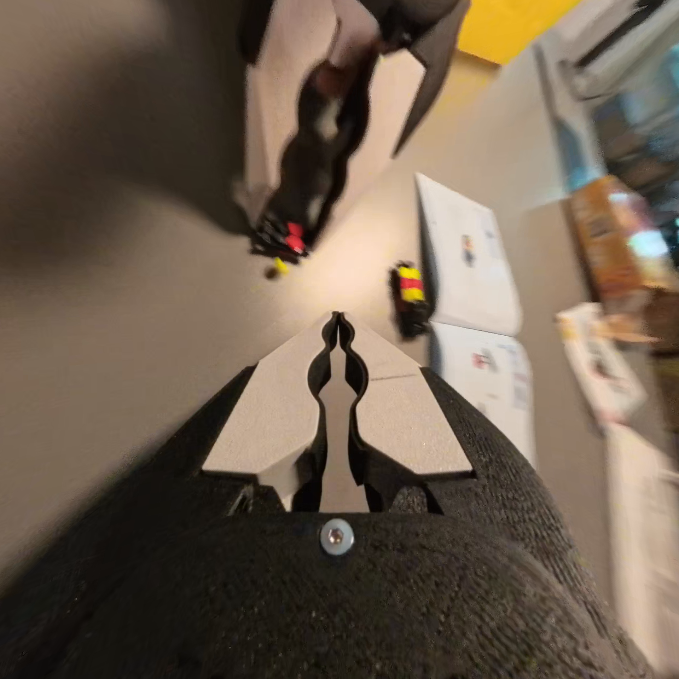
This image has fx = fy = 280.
Query: Depth reading at the booklet at pixel (x=470, y=257)?
[A] 53.9 centimetres [B] 16.2 centimetres [C] 24.2 centimetres [D] 36.1 centimetres
Result: C
Query: How much distance separates the camera from the spot at pixel (x=44, y=202)?
[A] 40.2 centimetres [B] 75.8 centimetres [C] 11.3 centimetres [D] 21.4 centimetres
Result: C
Query: Which of the spot at pixel (x=584, y=513) or the spot at pixel (x=6, y=234) is the shorter distance from the camera?
[A] the spot at pixel (x=584, y=513) [B] the spot at pixel (x=6, y=234)
Result: B
Query: What's the camera depth reading for the spot at pixel (x=68, y=311)?
[A] 43.7 centimetres [B] 21.9 centimetres [C] 11.0 centimetres
Result: C
Query: Work out how far the spot at pixel (x=349, y=388) is from the camera's viewpoint.
[A] 7.3 centimetres [B] 4.8 centimetres [C] 11.0 centimetres [D] 16.6 centimetres
Result: D
Query: Could you tell me how far apart the booklet at pixel (x=470, y=257) and the spot at pixel (x=44, y=202) really are?
[A] 56.6 centimetres [B] 121.9 centimetres [C] 12.2 centimetres [D] 26.3 centimetres
Result: D
Query: So how far away from us is the spot at pixel (x=434, y=446) in this picture?
[A] 7.0 centimetres [B] 3.4 centimetres [C] 1.6 centimetres [D] 0.8 centimetres
Result: A
